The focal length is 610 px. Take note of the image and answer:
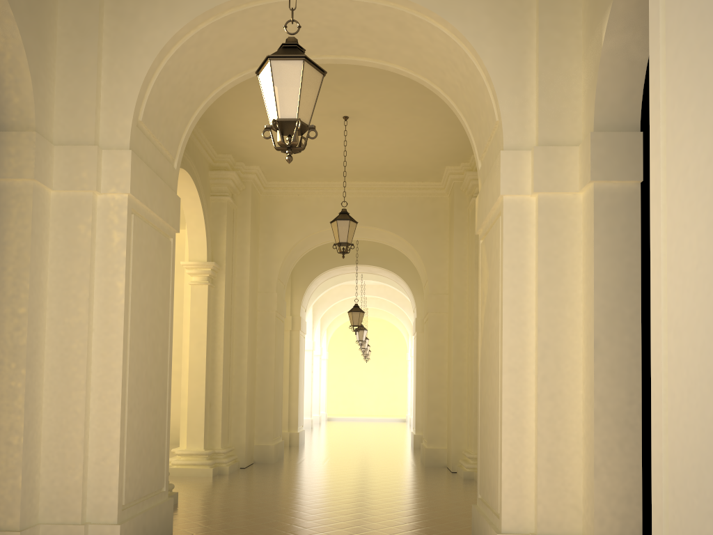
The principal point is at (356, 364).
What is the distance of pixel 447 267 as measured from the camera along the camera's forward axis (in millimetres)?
14279

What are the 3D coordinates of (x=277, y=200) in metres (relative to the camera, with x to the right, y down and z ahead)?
(-1.88, -3.89, 14.49)

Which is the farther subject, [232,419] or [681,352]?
[232,419]

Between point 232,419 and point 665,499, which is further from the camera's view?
point 232,419

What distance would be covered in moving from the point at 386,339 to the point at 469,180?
93.6 ft

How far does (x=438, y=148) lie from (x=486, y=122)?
20.1ft

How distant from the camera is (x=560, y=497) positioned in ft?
18.1

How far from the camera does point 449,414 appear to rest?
13665 millimetres

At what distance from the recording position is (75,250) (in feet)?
19.0

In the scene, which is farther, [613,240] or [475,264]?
[475,264]

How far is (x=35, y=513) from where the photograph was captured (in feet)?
18.5

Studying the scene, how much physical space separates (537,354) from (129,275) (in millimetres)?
3996

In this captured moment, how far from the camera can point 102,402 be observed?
5812mm

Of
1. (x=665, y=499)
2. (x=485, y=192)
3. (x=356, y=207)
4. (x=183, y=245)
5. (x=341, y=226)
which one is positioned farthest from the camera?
(x=183, y=245)

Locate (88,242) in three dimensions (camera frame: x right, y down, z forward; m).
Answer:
(-2.54, -1.16, 5.78)

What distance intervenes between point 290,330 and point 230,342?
5.78 meters

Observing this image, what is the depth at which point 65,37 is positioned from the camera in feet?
19.3

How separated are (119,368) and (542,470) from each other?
4066mm

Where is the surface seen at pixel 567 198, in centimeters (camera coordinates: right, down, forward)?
(195, -154, 564)

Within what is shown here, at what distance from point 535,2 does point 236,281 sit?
8.91 meters

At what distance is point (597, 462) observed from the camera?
523cm

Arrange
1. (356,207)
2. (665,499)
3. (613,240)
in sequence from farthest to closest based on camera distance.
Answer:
(356,207) > (613,240) > (665,499)

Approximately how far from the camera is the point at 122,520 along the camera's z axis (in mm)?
5885
